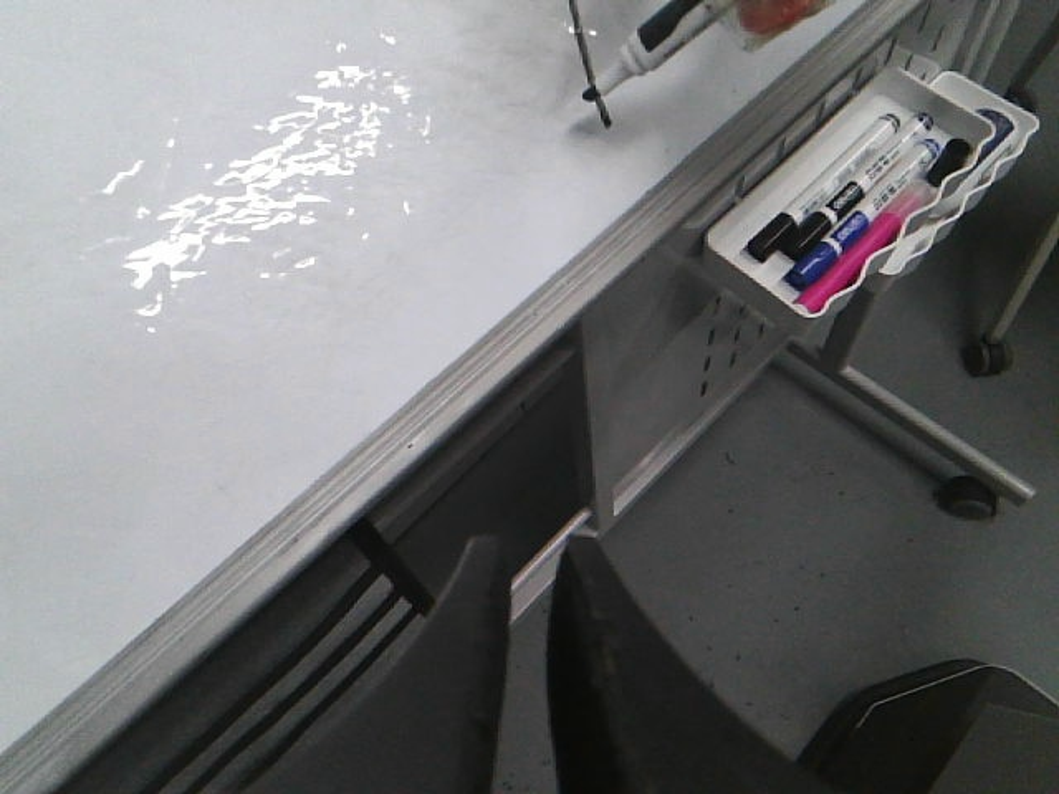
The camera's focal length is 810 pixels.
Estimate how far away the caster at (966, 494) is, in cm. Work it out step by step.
Actual size ≈ 5.9 cm
Endpoints: (966, 475), (966, 520)
Size in the image = 520 − 475 = 45 px
Distance from the camera = focal length × actual size / size in the image = 810 × 5.9 / 45 = 106.2 cm
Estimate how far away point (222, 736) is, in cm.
39.3
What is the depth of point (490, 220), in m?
0.301
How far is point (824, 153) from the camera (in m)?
0.525
